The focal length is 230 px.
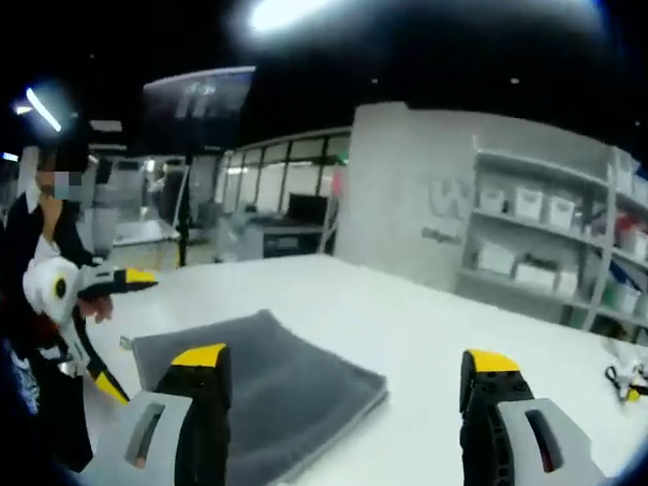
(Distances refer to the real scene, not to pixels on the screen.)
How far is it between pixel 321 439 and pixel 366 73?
10.094 feet

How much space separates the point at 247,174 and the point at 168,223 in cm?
529.0

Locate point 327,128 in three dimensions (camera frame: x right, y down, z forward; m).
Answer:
(0.041, -2.119, 3.833)

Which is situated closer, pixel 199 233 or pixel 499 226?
pixel 499 226

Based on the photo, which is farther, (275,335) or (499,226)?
(499,226)

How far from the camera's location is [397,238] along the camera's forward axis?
8.858 ft

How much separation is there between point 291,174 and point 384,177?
7.908 ft

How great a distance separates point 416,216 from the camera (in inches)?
100.12

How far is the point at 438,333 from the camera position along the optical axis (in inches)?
21.01

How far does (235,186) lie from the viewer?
5.79 meters

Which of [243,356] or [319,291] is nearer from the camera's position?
[243,356]

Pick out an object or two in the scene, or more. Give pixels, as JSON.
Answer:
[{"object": "person", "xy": [37, 335]}]

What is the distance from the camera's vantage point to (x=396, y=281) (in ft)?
3.24

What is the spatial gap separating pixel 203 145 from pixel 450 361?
98.6 centimetres

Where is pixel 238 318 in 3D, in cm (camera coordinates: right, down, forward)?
(-20.2, 17.4, 48.8)

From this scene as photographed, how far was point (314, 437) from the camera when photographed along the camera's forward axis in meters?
0.21

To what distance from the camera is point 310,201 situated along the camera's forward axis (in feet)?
12.94

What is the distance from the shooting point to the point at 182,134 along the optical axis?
0.67 metres
